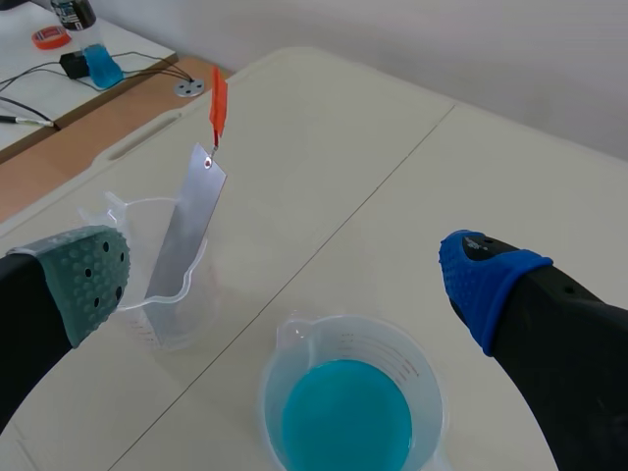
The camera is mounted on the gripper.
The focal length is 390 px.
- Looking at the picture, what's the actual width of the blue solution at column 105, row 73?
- 2.4 in
